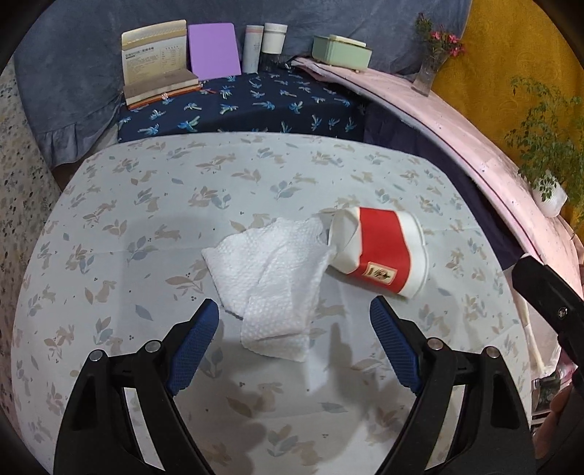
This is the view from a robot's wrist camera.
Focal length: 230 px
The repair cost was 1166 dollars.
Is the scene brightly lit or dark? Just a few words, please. Brightly and evenly lit
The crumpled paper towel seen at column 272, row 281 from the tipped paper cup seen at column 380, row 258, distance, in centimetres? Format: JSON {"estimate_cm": 8.6}
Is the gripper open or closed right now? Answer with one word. Open
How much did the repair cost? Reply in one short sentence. The repair cost 1166 dollars.
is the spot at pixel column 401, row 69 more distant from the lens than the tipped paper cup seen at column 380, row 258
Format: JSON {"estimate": true}
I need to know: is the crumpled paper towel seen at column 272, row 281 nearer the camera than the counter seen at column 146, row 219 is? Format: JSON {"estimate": true}
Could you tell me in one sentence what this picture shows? Black gripper fingers reach over a pale grey speckled surface holding a crumpled white sheet and a red rounded object with pale ends, with assorted items in the background.
